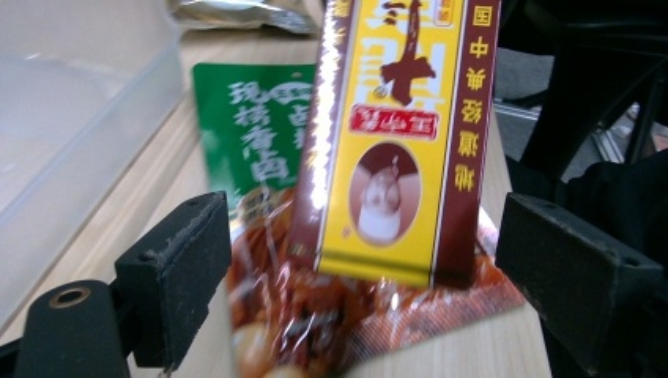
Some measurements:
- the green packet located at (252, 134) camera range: 23.0 centimeters.
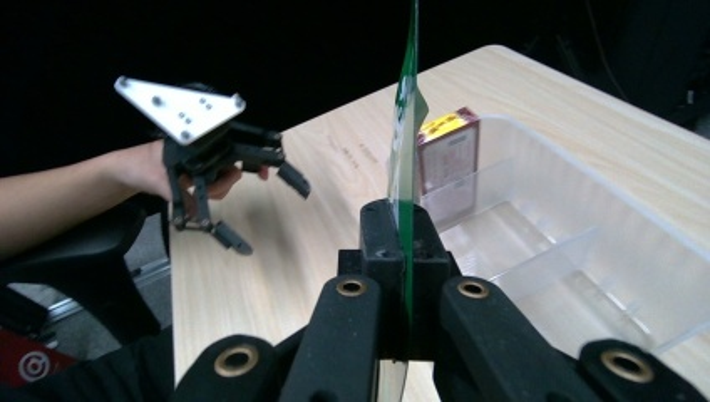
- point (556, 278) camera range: 31.9 centimeters.
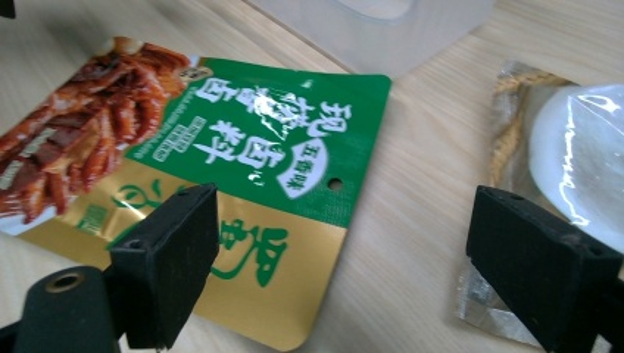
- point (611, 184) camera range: 13.7 centimeters.
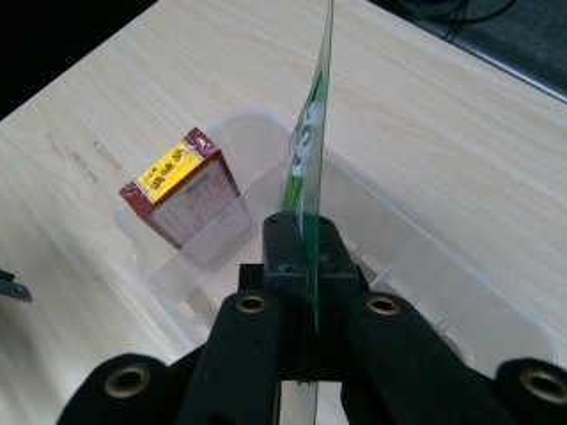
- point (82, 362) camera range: 29.8 centimeters.
